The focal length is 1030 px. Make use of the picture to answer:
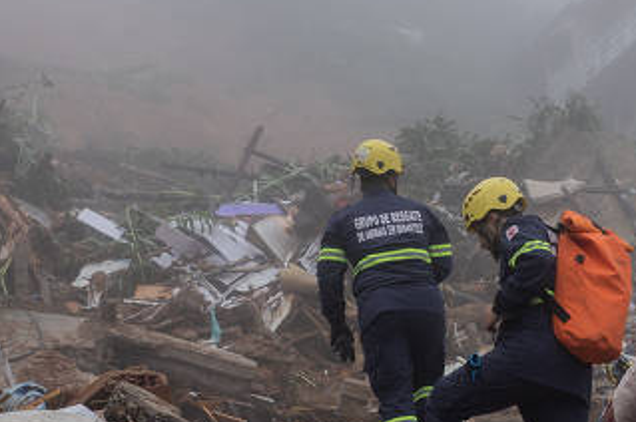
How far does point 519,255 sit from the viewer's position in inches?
176

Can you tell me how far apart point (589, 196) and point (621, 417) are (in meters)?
9.34

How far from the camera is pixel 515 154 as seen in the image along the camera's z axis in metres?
15.6

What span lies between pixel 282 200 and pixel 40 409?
419 inches

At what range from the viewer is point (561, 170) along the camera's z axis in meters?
15.4

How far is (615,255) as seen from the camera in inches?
175

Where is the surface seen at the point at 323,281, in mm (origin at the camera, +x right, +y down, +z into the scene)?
(35, 362, 5298)

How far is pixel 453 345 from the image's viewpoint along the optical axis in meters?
10.6

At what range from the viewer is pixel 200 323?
10473 mm

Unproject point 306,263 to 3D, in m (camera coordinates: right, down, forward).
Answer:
(-0.13, 0.62, 12.17)

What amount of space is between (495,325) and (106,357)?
496cm

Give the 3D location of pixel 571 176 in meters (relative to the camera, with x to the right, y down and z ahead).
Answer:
(3.79, -0.54, 15.29)

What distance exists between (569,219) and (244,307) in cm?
653

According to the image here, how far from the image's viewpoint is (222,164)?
23.1 m

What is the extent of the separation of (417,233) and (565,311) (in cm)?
104

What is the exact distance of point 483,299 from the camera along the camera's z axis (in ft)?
38.7

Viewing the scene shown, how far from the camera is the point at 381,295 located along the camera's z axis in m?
5.07

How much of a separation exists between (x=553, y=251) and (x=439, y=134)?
11094mm
